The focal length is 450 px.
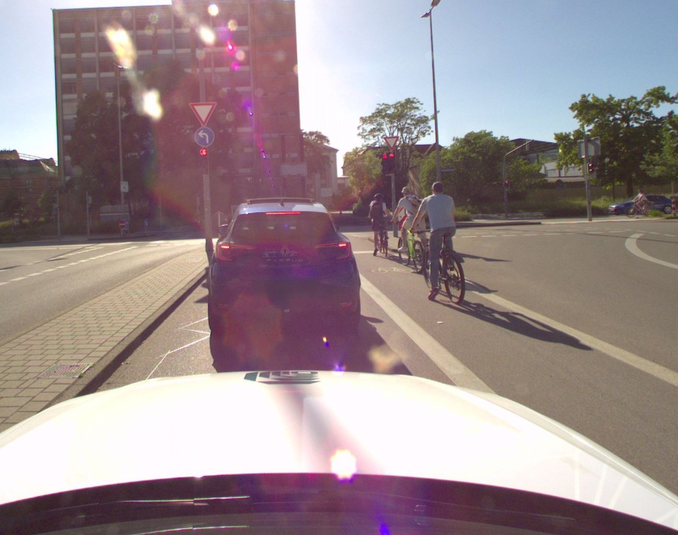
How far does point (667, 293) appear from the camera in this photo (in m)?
7.99

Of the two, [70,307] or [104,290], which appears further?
[104,290]

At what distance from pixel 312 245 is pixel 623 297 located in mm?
5261

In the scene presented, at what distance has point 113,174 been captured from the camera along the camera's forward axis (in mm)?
44974

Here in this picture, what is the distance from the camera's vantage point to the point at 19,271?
1124 centimetres

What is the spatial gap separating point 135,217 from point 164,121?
1332 cm

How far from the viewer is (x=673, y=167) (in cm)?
3976

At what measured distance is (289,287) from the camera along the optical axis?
5.15 metres

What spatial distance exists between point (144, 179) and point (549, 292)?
46.3 meters

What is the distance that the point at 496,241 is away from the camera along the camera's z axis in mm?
15978

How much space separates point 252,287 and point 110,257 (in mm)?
11119

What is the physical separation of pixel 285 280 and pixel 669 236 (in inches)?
584

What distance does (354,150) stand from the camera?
7870 centimetres

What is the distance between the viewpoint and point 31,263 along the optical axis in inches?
527

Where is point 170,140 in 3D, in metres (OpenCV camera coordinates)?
(-19.08, -13.94, 47.07)

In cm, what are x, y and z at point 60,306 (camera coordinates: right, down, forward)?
(-437, 62, 664)

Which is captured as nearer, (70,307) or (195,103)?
(70,307)

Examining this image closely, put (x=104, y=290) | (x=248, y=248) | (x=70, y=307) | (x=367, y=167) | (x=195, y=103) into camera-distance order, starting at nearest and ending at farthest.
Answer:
1. (x=248, y=248)
2. (x=70, y=307)
3. (x=104, y=290)
4. (x=195, y=103)
5. (x=367, y=167)

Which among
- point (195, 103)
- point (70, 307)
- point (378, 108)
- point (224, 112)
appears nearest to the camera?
point (70, 307)

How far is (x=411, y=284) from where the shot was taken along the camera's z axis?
8.47 meters

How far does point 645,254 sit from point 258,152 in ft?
231

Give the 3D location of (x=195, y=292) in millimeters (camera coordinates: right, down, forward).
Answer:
(-2490, 421, 7573)

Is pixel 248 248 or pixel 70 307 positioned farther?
pixel 70 307
